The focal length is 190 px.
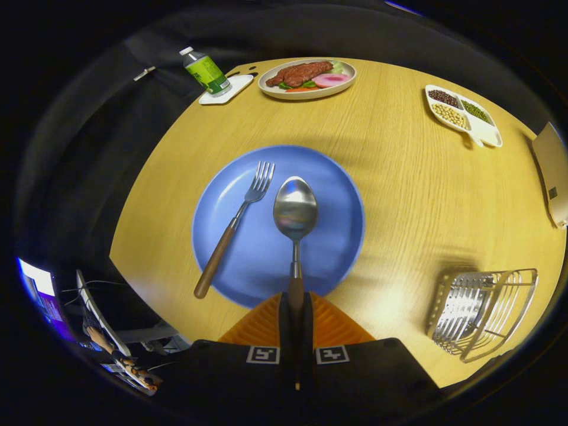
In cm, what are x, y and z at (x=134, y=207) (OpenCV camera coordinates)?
(-33.1, -1.9, 33.2)

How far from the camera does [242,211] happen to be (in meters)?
0.224

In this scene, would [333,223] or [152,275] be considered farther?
[152,275]

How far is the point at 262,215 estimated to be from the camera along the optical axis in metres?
0.221

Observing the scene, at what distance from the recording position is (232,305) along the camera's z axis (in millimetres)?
200

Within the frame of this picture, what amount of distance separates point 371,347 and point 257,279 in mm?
154

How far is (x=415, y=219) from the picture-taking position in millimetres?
174

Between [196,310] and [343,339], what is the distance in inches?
8.60

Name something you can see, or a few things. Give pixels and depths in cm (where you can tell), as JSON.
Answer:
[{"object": "wooden bench", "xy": [418, 194], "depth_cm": 18.3}, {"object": "spoon", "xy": [296, 207]}, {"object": "small white tray", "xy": [226, 92], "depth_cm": 37.9}, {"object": "white divided dish", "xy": [464, 112]}, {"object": "green bottle", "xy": [205, 72]}, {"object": "wire cutlery holder", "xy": [480, 313]}]

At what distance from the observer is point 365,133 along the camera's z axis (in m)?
0.234

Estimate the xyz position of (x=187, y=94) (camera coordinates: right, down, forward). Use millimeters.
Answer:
(-465, -639, 654)

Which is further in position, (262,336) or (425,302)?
(425,302)

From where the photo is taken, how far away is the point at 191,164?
12.20 inches

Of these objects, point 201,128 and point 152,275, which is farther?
point 201,128

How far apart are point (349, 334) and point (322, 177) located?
0.181m

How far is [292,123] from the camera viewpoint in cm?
27.7

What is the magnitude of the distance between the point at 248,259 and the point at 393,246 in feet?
0.511

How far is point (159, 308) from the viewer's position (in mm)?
233
